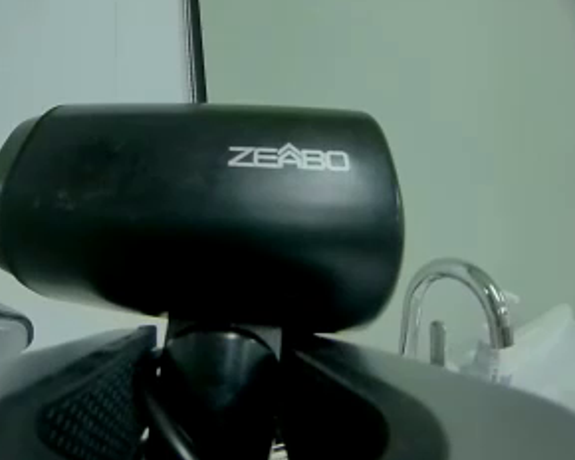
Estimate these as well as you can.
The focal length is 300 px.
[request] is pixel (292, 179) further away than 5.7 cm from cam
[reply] Yes.
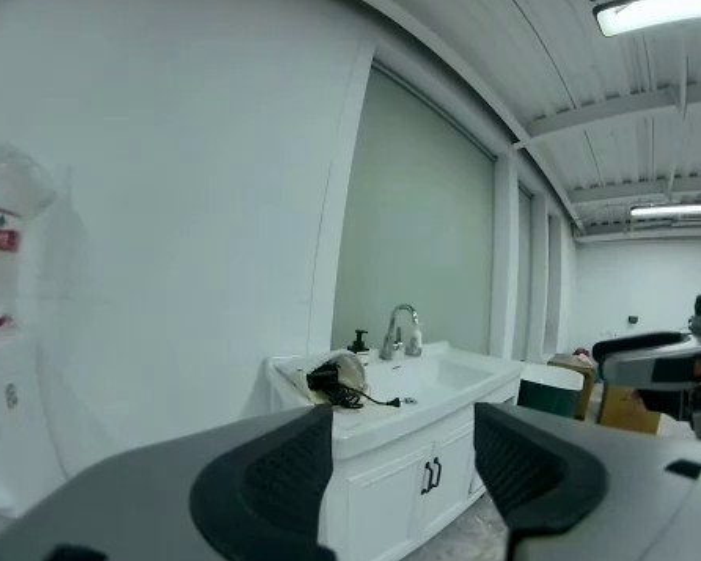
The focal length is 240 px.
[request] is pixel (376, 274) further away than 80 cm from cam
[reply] Yes.
